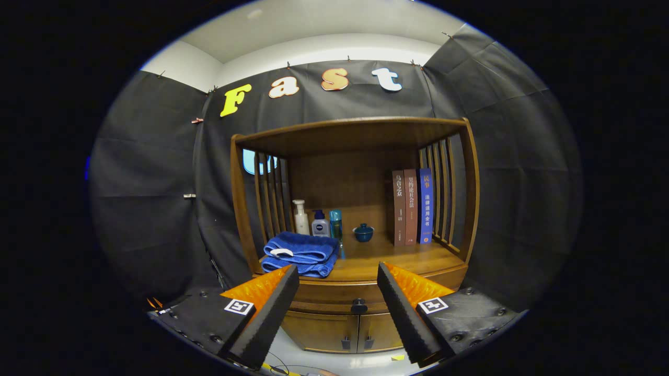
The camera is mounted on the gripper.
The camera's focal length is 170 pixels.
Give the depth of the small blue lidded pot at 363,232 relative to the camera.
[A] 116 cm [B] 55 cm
[B]
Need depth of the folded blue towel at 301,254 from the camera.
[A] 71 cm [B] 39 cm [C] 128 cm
[B]
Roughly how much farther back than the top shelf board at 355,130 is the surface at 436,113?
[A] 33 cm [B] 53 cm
[B]
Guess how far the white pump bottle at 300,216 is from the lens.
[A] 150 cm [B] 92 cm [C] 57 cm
[C]
